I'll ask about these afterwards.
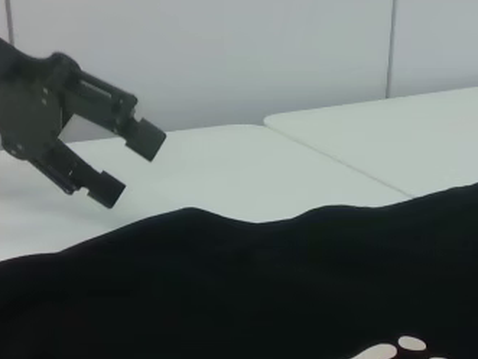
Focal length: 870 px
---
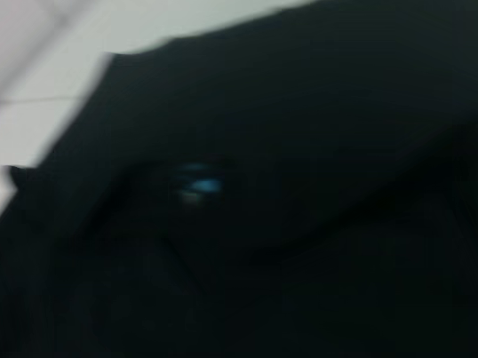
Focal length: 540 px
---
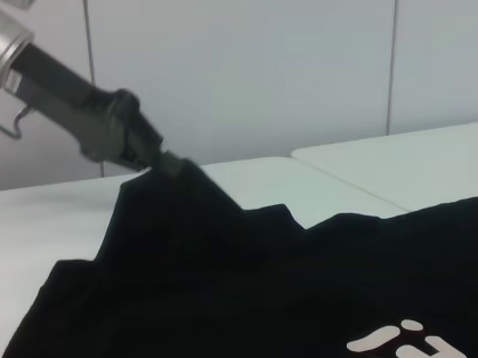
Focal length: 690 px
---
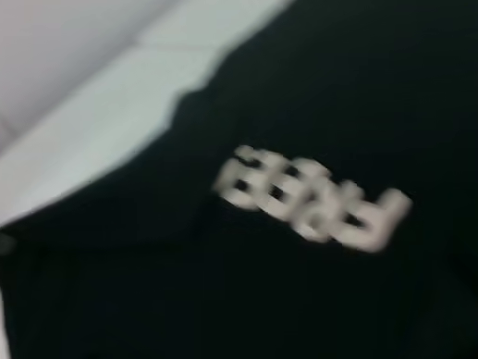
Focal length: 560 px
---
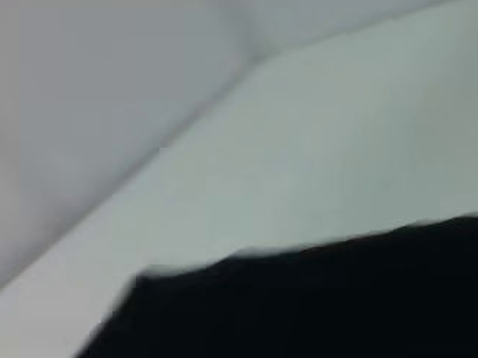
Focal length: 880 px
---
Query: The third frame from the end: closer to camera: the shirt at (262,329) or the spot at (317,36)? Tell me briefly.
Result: Going with the shirt at (262,329).
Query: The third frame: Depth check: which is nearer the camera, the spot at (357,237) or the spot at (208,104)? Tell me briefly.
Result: The spot at (357,237), it seems.
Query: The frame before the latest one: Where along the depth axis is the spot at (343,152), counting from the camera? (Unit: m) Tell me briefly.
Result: Roughly 0.409 meters.
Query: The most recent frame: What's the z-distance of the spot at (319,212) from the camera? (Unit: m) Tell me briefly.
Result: It's about 0.688 meters away.
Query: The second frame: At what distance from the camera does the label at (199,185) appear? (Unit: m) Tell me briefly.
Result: It's 0.430 meters away.
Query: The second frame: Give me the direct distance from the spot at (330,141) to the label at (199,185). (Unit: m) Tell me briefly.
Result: roughly 0.111 meters
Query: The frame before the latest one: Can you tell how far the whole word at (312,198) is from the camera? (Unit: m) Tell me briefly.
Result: The camera is 0.390 meters from the whole word at (312,198).
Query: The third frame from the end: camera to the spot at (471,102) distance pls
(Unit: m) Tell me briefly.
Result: 1.019 meters from the camera.
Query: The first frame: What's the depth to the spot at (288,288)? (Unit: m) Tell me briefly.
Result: 0.492 meters, roughly.
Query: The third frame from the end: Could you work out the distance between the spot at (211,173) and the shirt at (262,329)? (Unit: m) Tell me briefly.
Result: I'd say 0.374 meters.
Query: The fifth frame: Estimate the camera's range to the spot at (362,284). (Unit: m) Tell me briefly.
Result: 0.548 meters, roughly.
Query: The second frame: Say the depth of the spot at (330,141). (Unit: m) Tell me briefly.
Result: It's 0.386 meters away.
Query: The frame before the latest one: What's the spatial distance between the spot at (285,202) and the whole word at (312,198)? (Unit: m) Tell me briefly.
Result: I get 0.021 meters.
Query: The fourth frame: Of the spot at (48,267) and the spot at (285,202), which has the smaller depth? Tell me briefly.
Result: The spot at (285,202) is closest.
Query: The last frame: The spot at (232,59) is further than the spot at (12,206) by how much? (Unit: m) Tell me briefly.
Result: I'd say 0.231 meters.
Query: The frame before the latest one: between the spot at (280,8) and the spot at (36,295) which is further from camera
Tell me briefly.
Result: The spot at (280,8) lies farther out.
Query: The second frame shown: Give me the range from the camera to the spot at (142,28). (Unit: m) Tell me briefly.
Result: About 0.736 meters from the camera.
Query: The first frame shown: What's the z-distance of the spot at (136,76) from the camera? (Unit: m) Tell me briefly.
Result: The spot at (136,76) sits about 0.856 meters away.
